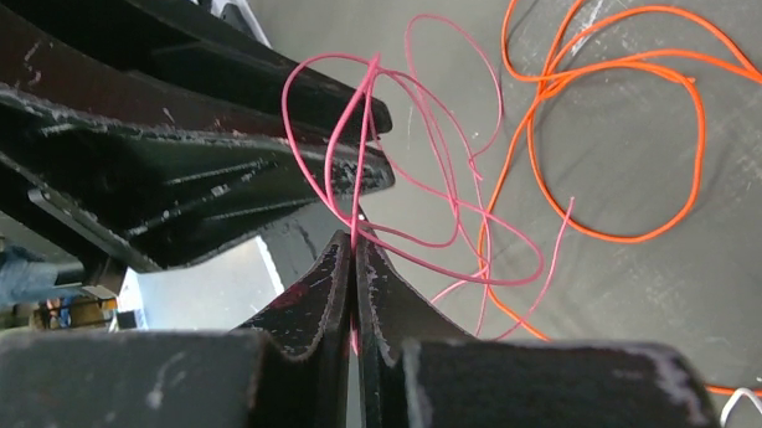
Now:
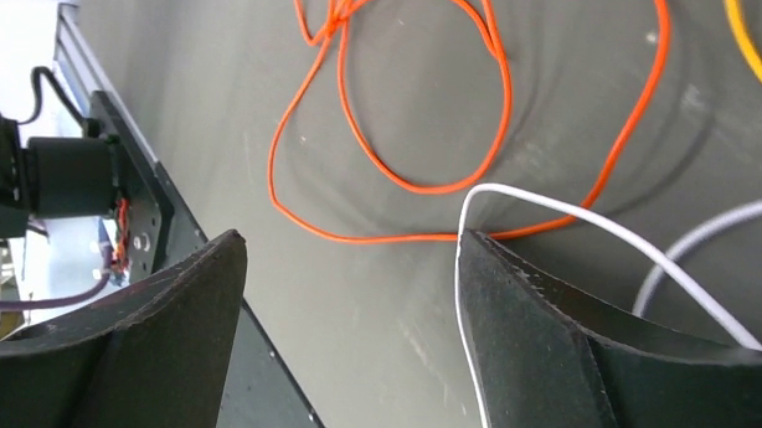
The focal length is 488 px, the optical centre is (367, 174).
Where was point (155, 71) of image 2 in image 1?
[309, 15]
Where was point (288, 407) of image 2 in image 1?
hidden
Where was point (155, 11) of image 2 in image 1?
out of view
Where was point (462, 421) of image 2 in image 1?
hidden
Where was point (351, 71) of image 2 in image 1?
[544, 111]
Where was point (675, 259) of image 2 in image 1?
out of view
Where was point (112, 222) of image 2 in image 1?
hidden
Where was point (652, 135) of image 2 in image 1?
out of view
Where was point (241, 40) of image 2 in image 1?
[426, 33]
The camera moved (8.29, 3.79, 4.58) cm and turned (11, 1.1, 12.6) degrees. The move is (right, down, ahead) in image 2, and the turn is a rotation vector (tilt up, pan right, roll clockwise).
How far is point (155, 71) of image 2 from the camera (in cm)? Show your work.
Match in image 1: (309, 15)
Lens distortion: small
Corrected for the turn = (309, 15) rotated by (-11, -1.1, -12.6) degrees = (280, 129)
Shift in x = 280 − 155 = 125 px
Pixels from centre = 280 − 367 = -87 px
Depth = (focal length × move right − pixels from centre × move ahead) ÷ shift = (488 × 8.29 − (-87) × 4.58) ÷ 125 = (4045.52 − (-398.46)) ÷ 125 = 4443.98 ÷ 125 = 35.6 cm
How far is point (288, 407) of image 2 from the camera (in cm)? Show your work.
Match in image 1: hidden, so can't triangulate
Depth ≈ 23.2 cm
